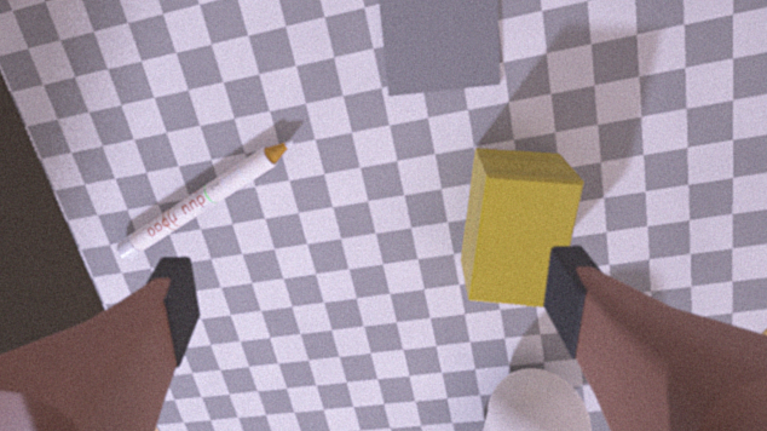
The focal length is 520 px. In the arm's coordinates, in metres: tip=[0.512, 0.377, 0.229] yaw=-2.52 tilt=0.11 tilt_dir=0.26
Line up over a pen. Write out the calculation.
Pen: at (202, 200)
Where the gripper would land: (386, 125)
Gap right in the image ~ -0.094 m
Gap up in the image ~ -0.036 m
Image right, in the arm's axes = (cos(yaw), sin(yaw)) = (cos(-2.52), sin(-2.52)) = (-0.813, -0.582)
Image up, in the arm's axes = (-sin(yaw), cos(yaw)) = (0.582, -0.813)
Move = gap right * image right + gap up * image up = -0.094 * (-0.813, -0.582) + (-0.036) * (0.582, -0.813) = (0.055, 0.084) m
Target = tip + move = (0.512, 0.377) + (0.055, 0.084) = (0.567, 0.461) m
Length of the move = sqrt(0.055**2 + 0.084**2) = 0.100 m
Already lined up (within 0.02 m)? 0.100 >= 0.02, so no
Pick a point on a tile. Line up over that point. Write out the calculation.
Tile: at (440, 32)
Where the gripper would land: (386, 125)
Gap right in the image ~ 0.025 m
Gap up in the image ~ 0.044 m
Image right, in the arm's axes = (cos(yaw), sin(yaw)) = (cos(-2.52), sin(-2.52)) = (-0.813, -0.582)
Image up, in the arm's axes = (-sin(yaw), cos(yaw)) = (0.582, -0.813)
Move = gap right * image right + gap up * image up = 0.025 * (-0.813, -0.582) + 0.044 * (0.582, -0.813) = (0.005, -0.050) m
Target = tip + move = (0.512, 0.377) + (0.005, -0.050) = (0.517, 0.327) m
Length of the move = sqrt(0.005**2 + (-0.050)**2) = 0.050 m
Already lined up (within 0.02 m)? 0.050 >= 0.02, so no
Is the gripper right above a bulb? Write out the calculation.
Bulb: at (535, 414)
Where the gripper would land: (386, 125)
Gap right in the image ~ 0.071 m
Gap up in the image ~ -0.134 m
Image right, in the arm's axes = (cos(yaw), sin(yaw)) = (cos(-2.52), sin(-2.52)) = (-0.813, -0.582)
Image up, in the arm's axes = (-sin(yaw), cos(yaw)) = (0.582, -0.813)
Move = gap right * image right + gap up * image up = 0.071 * (-0.813, -0.582) + (-0.134) * (0.582, -0.813) = (-0.136, 0.068) m
Target = tip + move = (0.512, 0.377) + (-0.136, 0.068) = (0.376, 0.445) m
Length of the move = sqrt((-0.136)**2 + 0.068**2) = 0.152 m
Lined up (within 0.02 m)? 0.152 >= 0.02, so no
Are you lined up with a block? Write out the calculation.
Block: at (517, 223)
Where the gripper would land: (386, 125)
Gap right in the image ~ 0.056 m
Gap up in the image ~ -0.033 m
Image right, in the arm's axes = (cos(yaw), sin(yaw)) = (cos(-2.52), sin(-2.52)) = (-0.813, -0.582)
Image up, in the arm's axes = (-sin(yaw), cos(yaw)) = (0.582, -0.813)
Move = gap right * image right + gap up * image up = 0.056 * (-0.813, -0.582) + (-0.033) * (0.582, -0.813) = (-0.065, -0.006) m
Target = tip + move = (0.512, 0.377) + (-0.065, -0.006) = (0.447, 0.371) m
Length of the move = sqrt((-0.065)**2 + (-0.006)**2) = 0.065 m
Lined up (within 0.02 m)? 0.065 >= 0.02, so no
